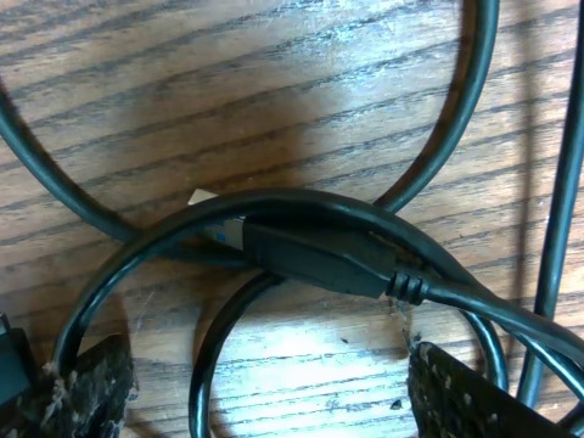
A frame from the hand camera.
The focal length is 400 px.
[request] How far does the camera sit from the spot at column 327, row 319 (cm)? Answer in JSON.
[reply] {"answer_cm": 9.8}
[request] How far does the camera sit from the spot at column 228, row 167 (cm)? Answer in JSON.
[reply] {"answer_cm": 8.5}
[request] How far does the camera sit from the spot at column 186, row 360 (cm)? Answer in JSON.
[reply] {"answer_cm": 9.7}
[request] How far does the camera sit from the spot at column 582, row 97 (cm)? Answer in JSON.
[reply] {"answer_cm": 8.5}
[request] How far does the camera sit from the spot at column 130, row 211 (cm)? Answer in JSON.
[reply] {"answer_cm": 8.5}
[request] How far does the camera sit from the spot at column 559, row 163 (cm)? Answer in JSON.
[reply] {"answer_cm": 9.1}
